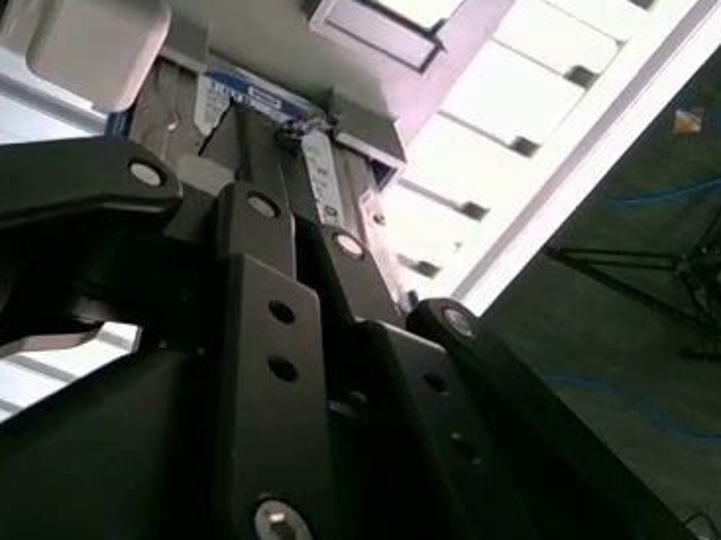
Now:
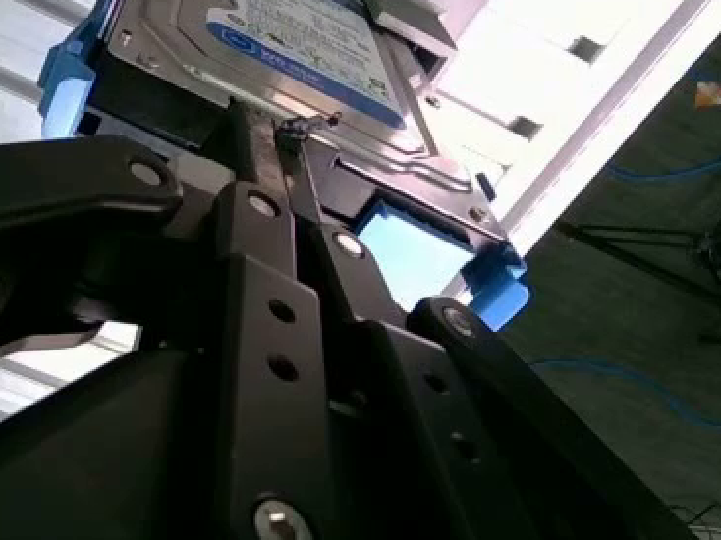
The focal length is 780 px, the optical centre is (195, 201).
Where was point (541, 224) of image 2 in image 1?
[491, 292]
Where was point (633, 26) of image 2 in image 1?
[570, 123]
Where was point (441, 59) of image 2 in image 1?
[392, 169]
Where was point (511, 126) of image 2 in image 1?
[463, 209]
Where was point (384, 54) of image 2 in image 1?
[340, 174]
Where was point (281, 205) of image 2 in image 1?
on the gripper
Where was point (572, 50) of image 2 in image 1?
[513, 146]
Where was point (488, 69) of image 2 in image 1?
[441, 160]
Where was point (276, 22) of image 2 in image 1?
hidden
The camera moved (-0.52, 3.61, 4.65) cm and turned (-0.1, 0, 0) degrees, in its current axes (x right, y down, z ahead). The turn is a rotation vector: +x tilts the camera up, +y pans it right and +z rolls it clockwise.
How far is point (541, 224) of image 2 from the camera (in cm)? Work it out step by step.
Same point in image 1: (491, 292)
Lens distortion: small
Corrected for the turn = (491, 292) rotated by (0.1, 0, 0) degrees = (491, 291)
Disparity in y = 291 - 224 = 67 px
Pixels from centre = 291 - 201 = 90 px
Depth = (focal length × move down - pixels from centre × move ahead) / disparity = (780 × 3.61 - 90 × 4.65) / 67 = (2815.8 - 418.5) / 67 = 2397.3 / 67 = 35.8 cm
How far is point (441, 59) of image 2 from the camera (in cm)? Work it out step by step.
Same point in image 1: (392, 169)
Lens distortion: small
Corrected for the turn = (392, 169) rotated by (0.1, 0, 0) degrees = (392, 168)
Disparity in y = 168 - 59 = 109 px
Pixels from centre = 168 - 201 = -33 px
Depth = (focal length × move down - pixels from centre × move ahead) / disparity = (780 × 3.61 - (-33) × 4.65) / 109 = (2815.8 - (-153.45)) / 109 = 2969.25 / 109 = 27.2 cm
